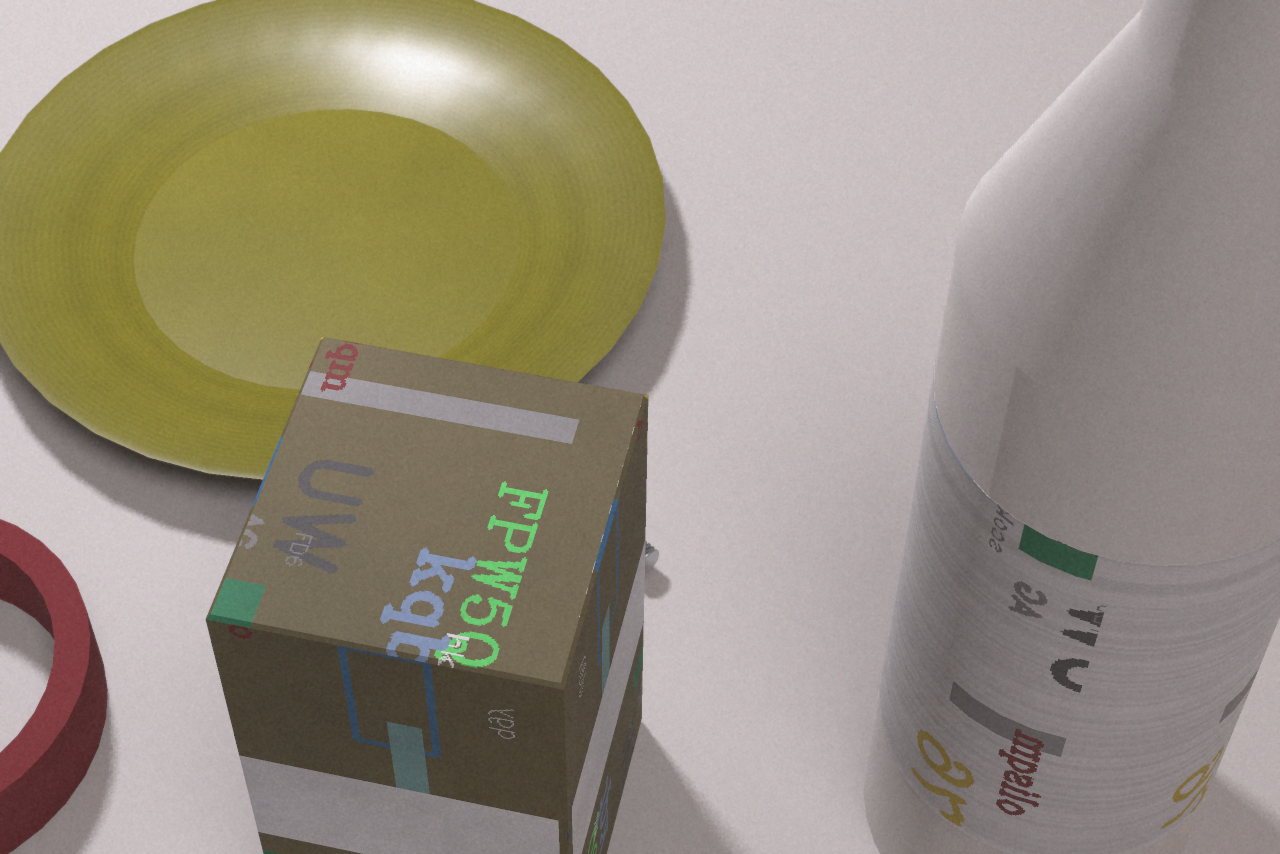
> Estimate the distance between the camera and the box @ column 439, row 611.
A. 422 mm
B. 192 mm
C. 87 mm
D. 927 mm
A
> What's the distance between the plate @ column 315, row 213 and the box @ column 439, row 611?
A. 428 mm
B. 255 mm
B
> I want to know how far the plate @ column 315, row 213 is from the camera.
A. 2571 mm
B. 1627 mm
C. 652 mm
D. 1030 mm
C
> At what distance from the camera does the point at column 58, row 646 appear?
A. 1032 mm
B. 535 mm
B
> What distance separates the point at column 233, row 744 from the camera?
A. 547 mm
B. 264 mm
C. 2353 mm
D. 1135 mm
A
